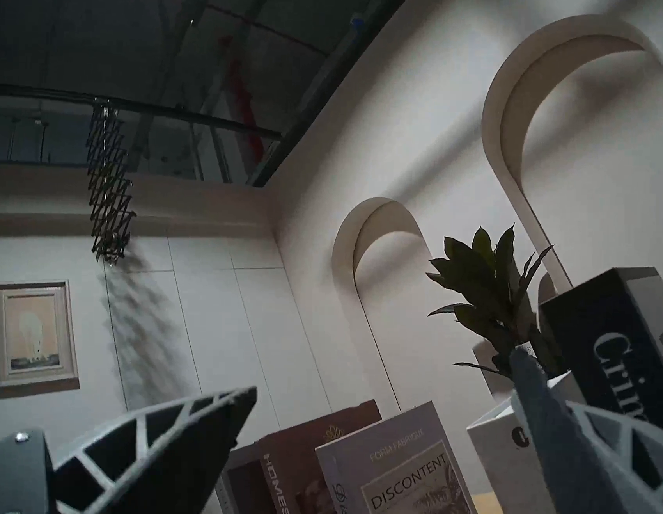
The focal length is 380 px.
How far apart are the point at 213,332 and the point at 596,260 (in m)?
2.118

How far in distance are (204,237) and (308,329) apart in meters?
0.954

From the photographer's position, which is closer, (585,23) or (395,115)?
(585,23)

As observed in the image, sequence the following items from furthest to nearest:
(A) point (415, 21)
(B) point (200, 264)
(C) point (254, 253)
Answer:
1. (C) point (254, 253)
2. (B) point (200, 264)
3. (A) point (415, 21)

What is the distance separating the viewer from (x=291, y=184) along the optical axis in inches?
115.55

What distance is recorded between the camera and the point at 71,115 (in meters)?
4.312

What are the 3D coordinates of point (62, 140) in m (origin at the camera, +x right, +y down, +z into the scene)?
(-3.256, -1.423, 4.492)

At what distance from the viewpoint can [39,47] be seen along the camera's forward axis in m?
3.019

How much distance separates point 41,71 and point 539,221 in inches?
167.19

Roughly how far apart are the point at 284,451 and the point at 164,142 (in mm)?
5245

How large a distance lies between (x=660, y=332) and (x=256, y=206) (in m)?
3.038

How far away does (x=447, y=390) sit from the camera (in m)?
2.009

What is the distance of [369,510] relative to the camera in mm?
314

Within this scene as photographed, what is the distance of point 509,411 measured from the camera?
21.4cm

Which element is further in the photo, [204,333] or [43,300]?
[204,333]

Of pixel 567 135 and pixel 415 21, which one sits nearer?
pixel 567 135

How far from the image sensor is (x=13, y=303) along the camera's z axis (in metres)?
1.818

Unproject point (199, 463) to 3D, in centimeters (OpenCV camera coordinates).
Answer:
(-3.1, 4.7, 8.4)

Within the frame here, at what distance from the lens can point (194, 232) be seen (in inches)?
104.75

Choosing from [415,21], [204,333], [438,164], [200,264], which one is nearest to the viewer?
[438,164]

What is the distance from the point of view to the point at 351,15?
12.803 ft

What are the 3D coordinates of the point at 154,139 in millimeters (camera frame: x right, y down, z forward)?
(-2221, -1473, 4853)

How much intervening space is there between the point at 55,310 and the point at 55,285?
14.2 cm
